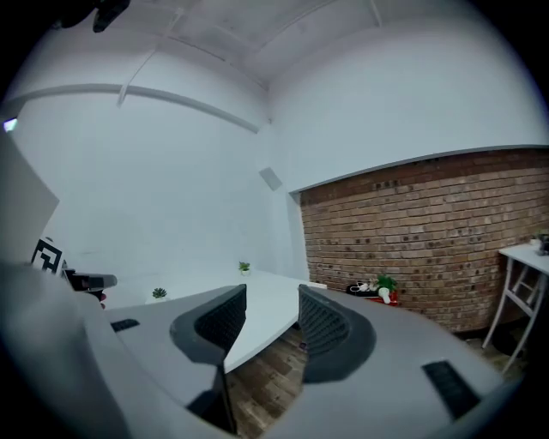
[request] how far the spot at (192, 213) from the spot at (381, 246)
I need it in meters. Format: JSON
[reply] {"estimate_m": 1.298}
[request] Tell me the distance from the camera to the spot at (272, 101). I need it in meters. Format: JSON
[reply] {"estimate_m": 1.213}
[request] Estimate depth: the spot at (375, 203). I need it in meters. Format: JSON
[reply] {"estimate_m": 0.798}
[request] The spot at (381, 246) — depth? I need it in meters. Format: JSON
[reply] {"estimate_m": 0.777}
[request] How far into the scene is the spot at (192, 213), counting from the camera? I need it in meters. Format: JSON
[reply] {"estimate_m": 0.721}
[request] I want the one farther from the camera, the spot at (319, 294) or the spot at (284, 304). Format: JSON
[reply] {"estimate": "spot at (284, 304)"}
